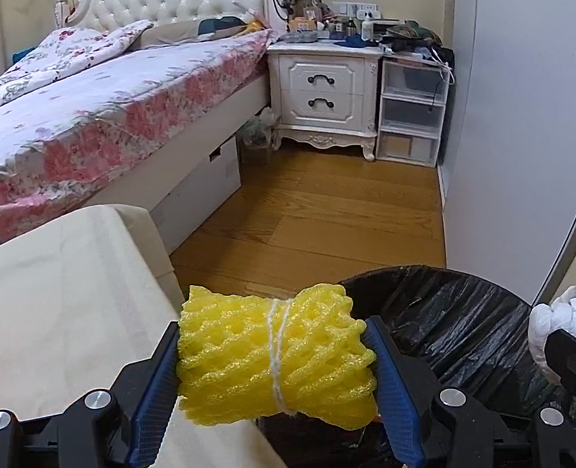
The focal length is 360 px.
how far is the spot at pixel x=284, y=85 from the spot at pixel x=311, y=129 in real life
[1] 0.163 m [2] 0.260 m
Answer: [2] 0.260 m
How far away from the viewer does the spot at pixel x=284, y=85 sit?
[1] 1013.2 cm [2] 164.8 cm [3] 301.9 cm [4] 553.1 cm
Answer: [2] 164.8 cm
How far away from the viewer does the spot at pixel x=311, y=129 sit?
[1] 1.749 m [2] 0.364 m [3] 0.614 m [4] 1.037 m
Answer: [1] 1.749 m
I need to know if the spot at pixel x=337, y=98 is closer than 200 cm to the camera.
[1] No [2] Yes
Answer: [2] Yes
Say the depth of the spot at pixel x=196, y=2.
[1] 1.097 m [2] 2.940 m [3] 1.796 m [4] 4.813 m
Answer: [3] 1.796 m
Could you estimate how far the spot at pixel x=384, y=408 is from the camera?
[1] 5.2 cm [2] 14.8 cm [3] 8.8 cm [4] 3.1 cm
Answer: [3] 8.8 cm
